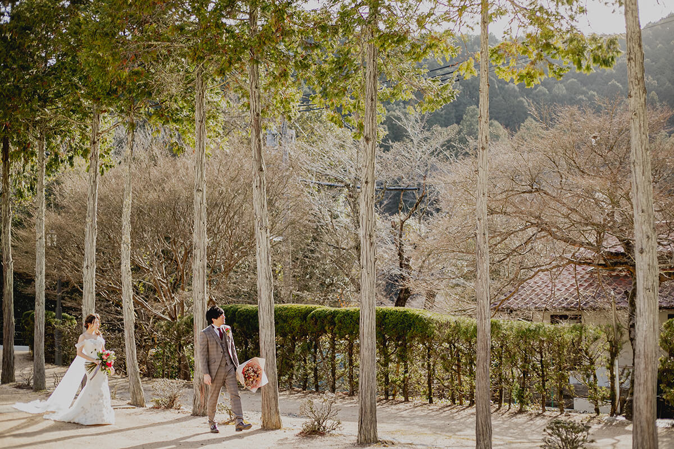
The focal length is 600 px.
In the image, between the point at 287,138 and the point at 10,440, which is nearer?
the point at 10,440

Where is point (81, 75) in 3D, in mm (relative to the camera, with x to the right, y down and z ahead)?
(-5358, -3130, 12570)

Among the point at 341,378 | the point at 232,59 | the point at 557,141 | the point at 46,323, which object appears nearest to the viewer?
the point at 232,59

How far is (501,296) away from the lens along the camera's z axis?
12.8 metres

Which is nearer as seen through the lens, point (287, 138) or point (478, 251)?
point (478, 251)

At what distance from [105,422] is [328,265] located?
51.3 feet

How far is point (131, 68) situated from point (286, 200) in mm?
10995

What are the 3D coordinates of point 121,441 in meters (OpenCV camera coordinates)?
(-2.92, 2.94, 8.11)

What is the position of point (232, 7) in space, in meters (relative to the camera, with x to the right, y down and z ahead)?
(-1.68, -3.49, 9.63)

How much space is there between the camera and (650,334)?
682 cm

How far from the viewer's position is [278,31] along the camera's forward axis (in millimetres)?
9508

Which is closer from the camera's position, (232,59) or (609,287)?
(232,59)

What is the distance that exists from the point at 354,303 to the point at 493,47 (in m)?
15.6

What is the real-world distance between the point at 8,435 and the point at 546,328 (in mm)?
9265

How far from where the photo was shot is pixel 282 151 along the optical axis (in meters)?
23.2

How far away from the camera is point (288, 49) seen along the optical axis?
34.9ft

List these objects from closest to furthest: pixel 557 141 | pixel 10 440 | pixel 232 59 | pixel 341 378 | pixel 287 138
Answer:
pixel 10 440 < pixel 232 59 < pixel 557 141 < pixel 341 378 < pixel 287 138

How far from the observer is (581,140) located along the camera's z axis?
12.1 metres

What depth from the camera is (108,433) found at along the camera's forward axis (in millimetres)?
8625

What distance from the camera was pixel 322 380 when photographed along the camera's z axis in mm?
15547

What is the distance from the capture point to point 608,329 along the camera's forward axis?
11.1 meters

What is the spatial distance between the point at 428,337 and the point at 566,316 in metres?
6.85

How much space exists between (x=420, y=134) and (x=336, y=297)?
26.5 feet
